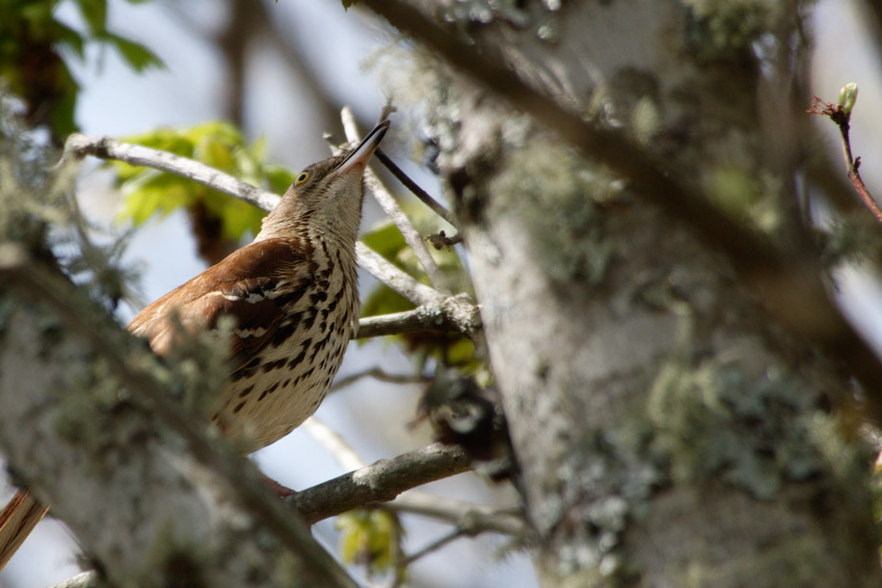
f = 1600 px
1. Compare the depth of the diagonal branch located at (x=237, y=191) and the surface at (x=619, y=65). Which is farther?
The diagonal branch located at (x=237, y=191), it's more distant.
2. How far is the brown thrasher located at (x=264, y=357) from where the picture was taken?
59.6 cm, roughly.
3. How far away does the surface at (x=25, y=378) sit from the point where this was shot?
Maybe 33.5 cm.
